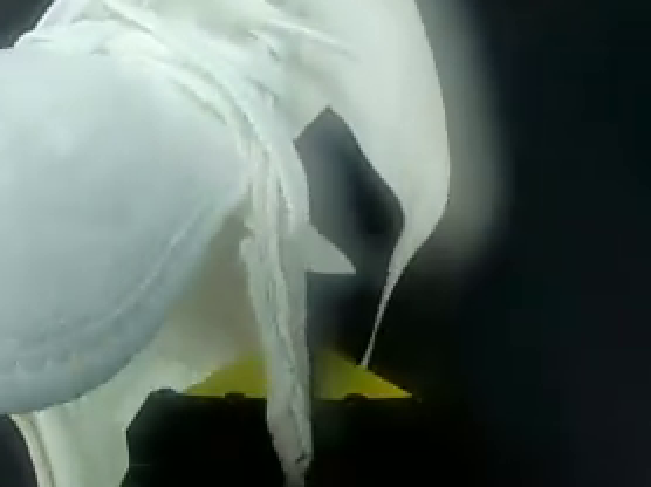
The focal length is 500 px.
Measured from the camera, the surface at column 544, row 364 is 24.7 centimeters away.
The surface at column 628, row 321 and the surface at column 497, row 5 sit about 20.7 centimeters from each other.
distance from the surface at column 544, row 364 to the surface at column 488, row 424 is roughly 4.4 centimeters
